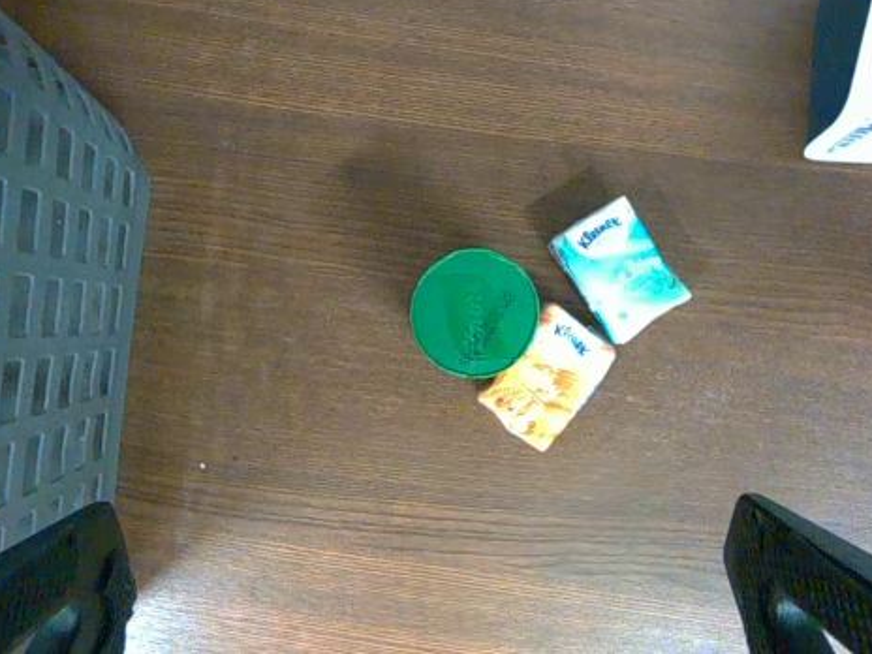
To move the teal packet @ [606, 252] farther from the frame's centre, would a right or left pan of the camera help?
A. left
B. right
A. left
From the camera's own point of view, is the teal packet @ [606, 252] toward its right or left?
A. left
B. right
B. right
